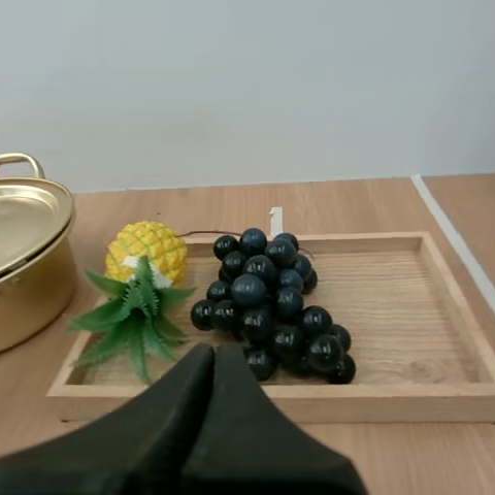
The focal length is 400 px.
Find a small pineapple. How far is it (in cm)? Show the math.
Position in the image: (144, 252)
Endpoints: (107, 249), (187, 255)
Size in the image = sqrt((187 - 107)^2 + (255 - 249)^2) = 80 px
Real size ≈ 5.7 cm
Depth = focal length * real size / size in the image = 400 * 5.7 / 80 = 28.5 cm
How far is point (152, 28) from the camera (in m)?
0.385
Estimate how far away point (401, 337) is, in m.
0.265
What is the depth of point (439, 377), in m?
0.238
